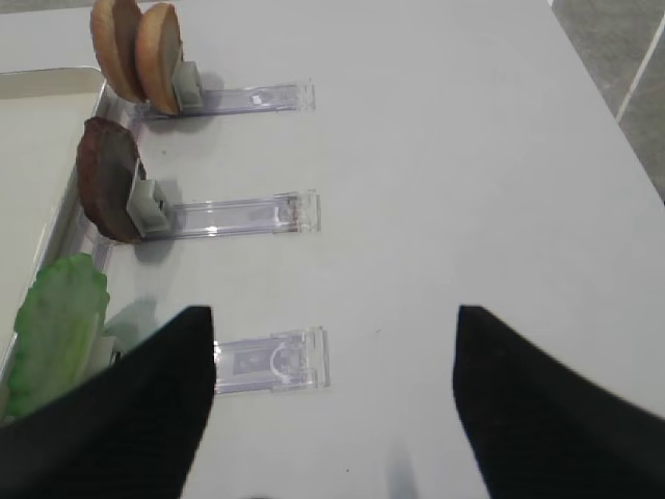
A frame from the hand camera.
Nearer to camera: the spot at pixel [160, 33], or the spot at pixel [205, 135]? The spot at pixel [160, 33]
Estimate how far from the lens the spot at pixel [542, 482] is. 7.8 cm
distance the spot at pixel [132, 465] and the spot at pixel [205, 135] 42.2 cm
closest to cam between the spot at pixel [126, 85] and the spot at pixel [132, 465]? The spot at pixel [132, 465]
